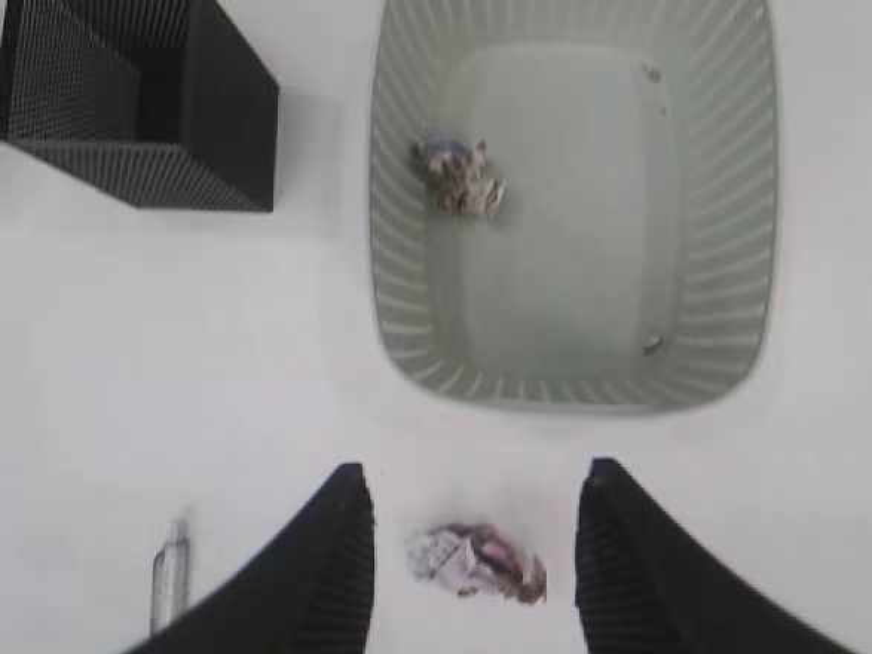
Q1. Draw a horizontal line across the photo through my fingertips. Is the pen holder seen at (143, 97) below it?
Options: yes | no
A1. no

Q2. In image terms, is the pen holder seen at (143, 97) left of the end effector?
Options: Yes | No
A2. Yes

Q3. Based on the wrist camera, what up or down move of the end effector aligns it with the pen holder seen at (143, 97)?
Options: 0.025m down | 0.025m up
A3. 0.025m up

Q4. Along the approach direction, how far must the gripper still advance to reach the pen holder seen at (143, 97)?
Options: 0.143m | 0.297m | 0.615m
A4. 0.297m

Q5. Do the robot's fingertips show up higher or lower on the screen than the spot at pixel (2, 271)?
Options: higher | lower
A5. lower

